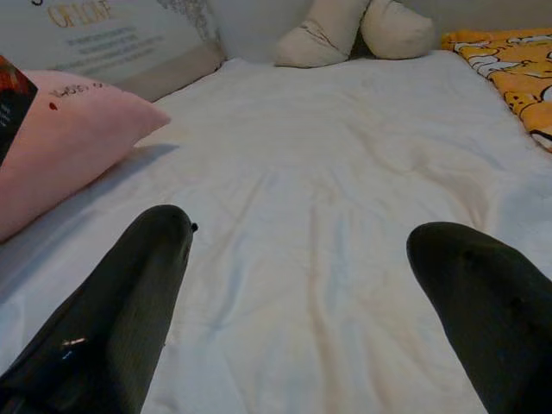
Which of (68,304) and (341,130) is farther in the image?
(341,130)

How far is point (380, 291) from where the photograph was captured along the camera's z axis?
26.9 cm

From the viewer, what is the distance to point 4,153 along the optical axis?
333mm

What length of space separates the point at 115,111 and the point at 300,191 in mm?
270

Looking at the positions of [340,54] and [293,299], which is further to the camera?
[340,54]

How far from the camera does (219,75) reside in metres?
1.097

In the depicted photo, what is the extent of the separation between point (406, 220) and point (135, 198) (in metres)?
0.322

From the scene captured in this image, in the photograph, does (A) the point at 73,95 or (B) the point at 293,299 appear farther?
(A) the point at 73,95

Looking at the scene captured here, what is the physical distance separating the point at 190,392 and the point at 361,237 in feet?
0.630

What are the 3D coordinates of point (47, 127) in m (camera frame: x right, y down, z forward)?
(-0.248, -0.083, 0.378)

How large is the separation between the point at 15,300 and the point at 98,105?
25.1 centimetres

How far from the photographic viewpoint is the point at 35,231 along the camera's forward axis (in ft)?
1.224

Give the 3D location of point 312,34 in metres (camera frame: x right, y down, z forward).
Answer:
(0.111, -0.512, 1.048)

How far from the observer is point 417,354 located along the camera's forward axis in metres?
0.223

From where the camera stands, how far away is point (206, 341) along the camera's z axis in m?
0.254

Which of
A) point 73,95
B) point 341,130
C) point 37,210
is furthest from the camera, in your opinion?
point 341,130

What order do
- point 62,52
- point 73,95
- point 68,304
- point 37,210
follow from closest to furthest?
1. point 68,304
2. point 37,210
3. point 73,95
4. point 62,52

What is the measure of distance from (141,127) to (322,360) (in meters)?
0.415

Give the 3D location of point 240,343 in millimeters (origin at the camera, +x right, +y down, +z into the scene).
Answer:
(-26, 100, 249)

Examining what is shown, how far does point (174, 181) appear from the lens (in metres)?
0.473

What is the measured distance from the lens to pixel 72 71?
2.237ft

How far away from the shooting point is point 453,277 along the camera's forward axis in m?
0.082

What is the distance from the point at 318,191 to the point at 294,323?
188mm
